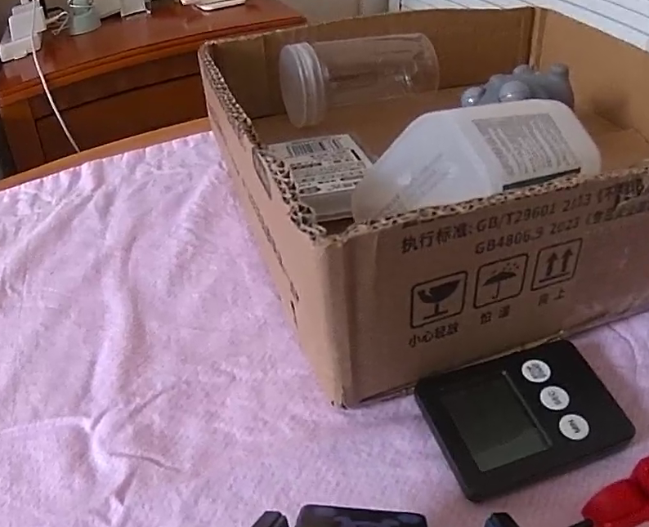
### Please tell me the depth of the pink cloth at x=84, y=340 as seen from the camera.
Looks like 0.256 m.

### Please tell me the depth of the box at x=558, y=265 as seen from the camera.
Looks like 0.206 m.

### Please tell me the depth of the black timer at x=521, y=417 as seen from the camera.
Looks like 0.198 m.

